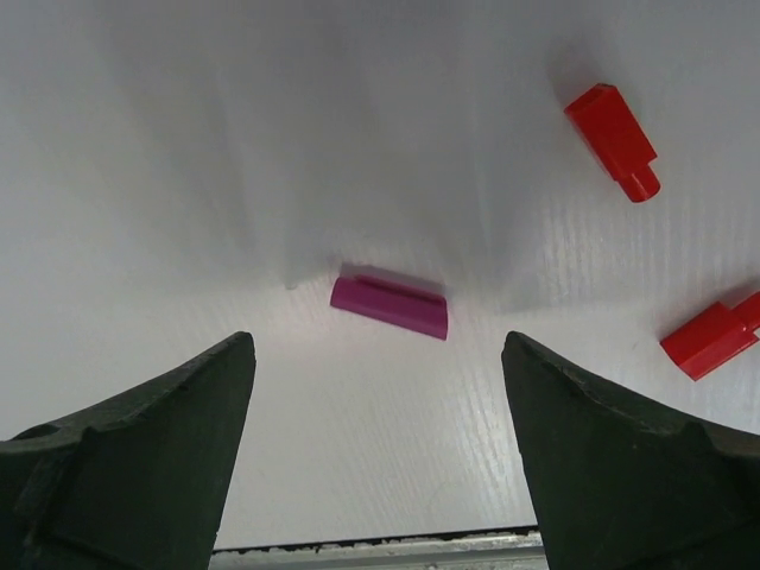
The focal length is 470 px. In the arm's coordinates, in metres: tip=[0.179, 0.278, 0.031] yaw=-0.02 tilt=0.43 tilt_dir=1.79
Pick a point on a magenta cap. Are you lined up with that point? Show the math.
Magenta cap: at (391, 304)
Going straight down, the gripper lands at: (381, 319)
Gap right in the picture ≈ 0.003 m
Gap up in the picture ≈ 0.005 m
Picture right, in the arm's axes = (cos(yaw), sin(yaw)) = (cos(-0.02), sin(-0.02)) = (1.000, -0.020)
Picture up, in the arm's axes = (-sin(yaw), cos(yaw)) = (0.020, 1.000)
Move = gap right · picture right + gap up · picture up = 0.003 · (1.000, -0.020) + 0.005 · (0.020, 1.000) = (0.003, 0.005) m
Target = tip + move = (0.179, 0.278) + (0.003, 0.005) = (0.182, 0.283) m
Distance to move = √(0.003² + 0.005²) = 0.006 m
Lined up (within 0.02 m)? 0.006 < 0.02, so yes
